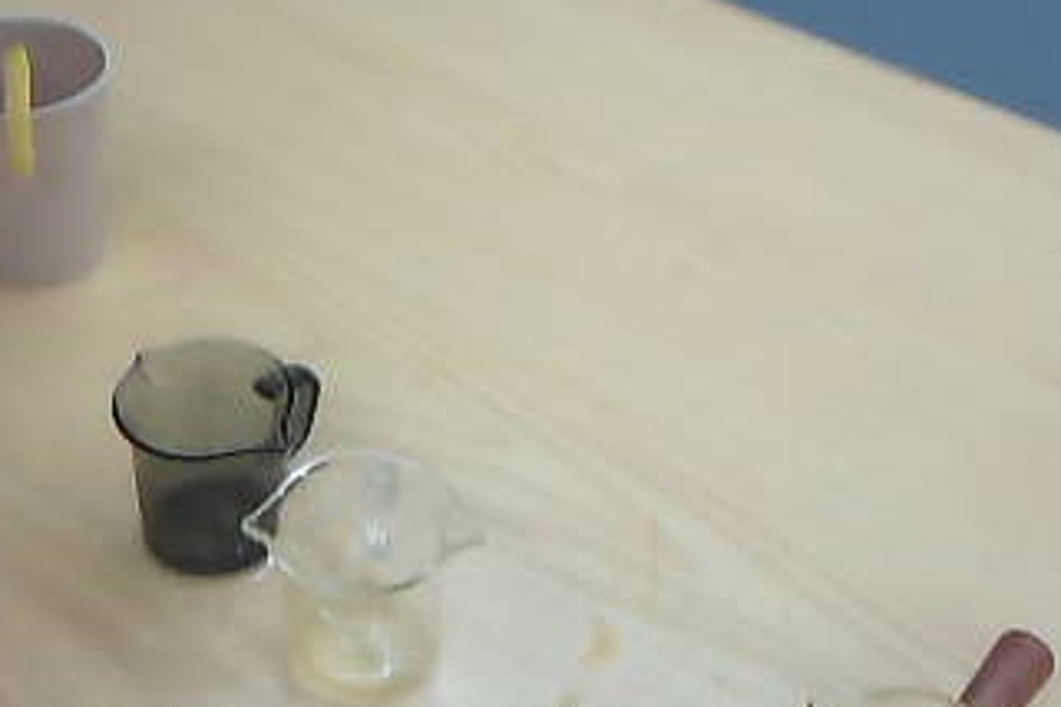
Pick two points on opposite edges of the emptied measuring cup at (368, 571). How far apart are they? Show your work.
Real size ≈ 7.3 cm
Endpoints: (287, 598), (482, 534)
Size in the image = √((482 − 287)² + (598 − 534)²) = 205 px
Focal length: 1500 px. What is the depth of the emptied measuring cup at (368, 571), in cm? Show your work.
Depth = focal length × real size / size in the image = 1500 × 7.3 / 205 = 53.4 cm
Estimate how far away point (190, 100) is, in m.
0.74
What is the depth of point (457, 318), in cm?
63.5
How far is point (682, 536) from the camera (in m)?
0.55
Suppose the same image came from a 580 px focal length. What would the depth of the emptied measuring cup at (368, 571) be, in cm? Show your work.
Depth = focal length × real size / size in the image = 580 × 7.3 / 205 = 20.7 cm
